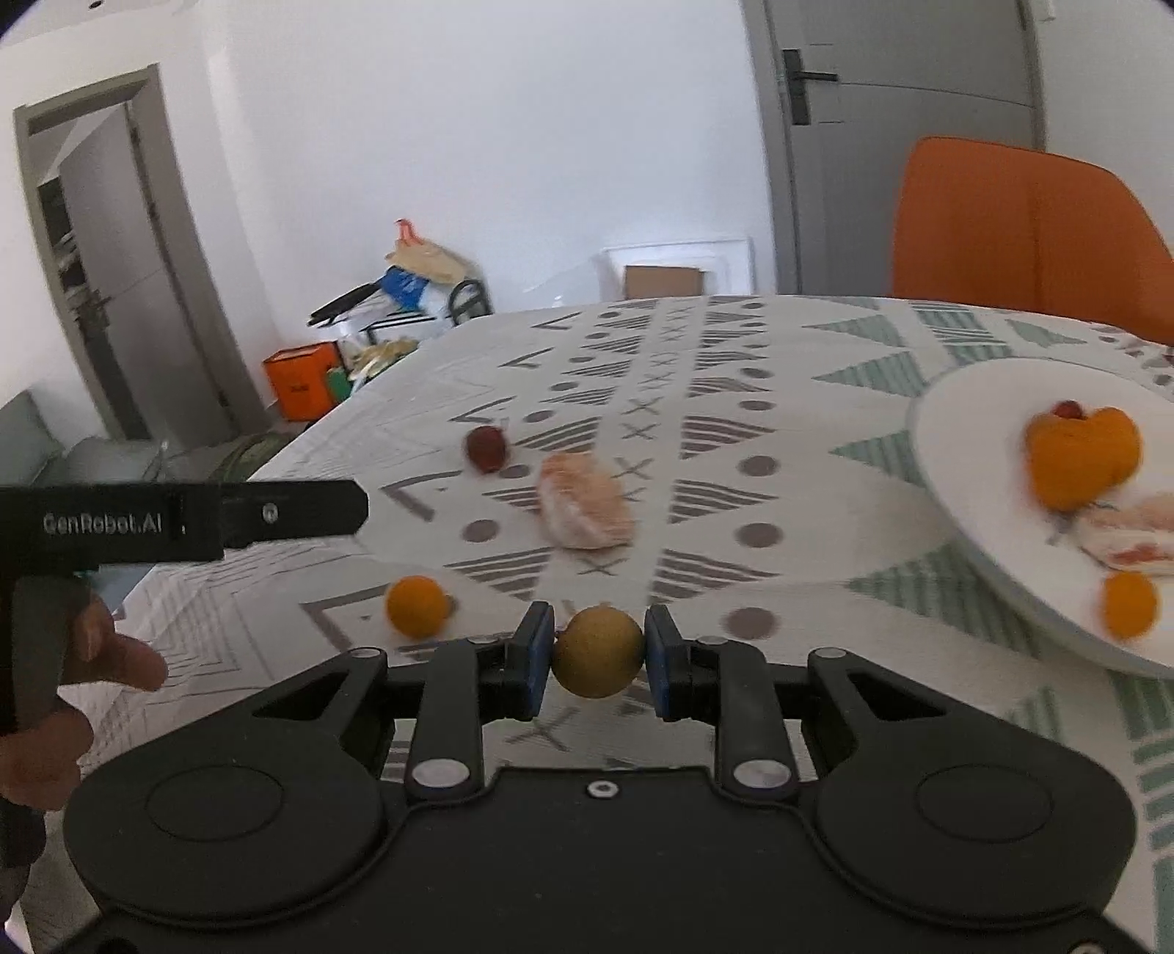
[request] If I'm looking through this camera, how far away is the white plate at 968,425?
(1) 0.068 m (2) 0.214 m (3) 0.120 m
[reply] 2
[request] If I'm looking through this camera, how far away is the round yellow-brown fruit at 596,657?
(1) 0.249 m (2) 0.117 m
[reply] 2
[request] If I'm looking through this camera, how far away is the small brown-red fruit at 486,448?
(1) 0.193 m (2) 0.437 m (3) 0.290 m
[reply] 3
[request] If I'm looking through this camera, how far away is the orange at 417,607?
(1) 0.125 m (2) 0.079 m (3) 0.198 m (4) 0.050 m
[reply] 3
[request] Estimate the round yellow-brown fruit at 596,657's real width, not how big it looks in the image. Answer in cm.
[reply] 1.9 cm.
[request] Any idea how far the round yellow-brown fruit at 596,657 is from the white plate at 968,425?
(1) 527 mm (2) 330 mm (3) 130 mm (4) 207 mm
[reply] 4
